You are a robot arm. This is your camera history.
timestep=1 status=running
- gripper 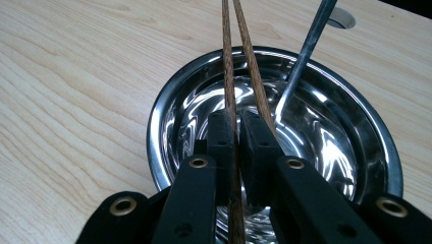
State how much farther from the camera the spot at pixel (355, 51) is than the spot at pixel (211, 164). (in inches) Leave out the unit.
7.2

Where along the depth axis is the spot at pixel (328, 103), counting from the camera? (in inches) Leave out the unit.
6.0

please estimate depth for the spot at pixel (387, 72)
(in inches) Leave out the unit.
9.4

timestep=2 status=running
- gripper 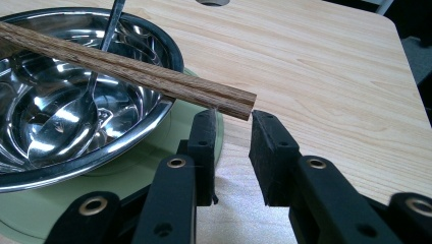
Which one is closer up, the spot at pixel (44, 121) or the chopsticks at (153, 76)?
chopsticks at (153, 76)

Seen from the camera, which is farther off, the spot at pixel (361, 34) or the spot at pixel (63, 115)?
spot at pixel (361, 34)

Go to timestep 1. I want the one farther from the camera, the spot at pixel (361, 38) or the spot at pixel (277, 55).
spot at pixel (361, 38)

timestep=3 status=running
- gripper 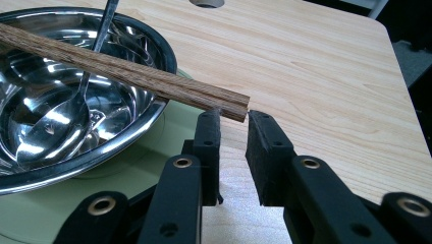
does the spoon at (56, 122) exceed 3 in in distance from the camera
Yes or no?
yes

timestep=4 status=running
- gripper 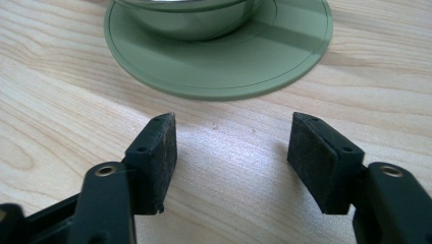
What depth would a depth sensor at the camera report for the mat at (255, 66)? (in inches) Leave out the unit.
5.2

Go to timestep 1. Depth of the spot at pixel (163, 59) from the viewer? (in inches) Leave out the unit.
8.5

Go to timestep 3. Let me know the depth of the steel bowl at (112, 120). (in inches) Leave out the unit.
6.0

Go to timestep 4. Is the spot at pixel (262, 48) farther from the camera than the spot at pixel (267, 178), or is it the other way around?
spot at pixel (262, 48)

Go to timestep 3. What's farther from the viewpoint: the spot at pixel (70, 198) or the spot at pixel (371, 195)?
spot at pixel (371, 195)

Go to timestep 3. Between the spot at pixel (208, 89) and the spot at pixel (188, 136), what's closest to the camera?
spot at pixel (208, 89)

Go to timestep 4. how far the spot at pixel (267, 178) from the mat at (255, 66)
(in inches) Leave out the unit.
2.6

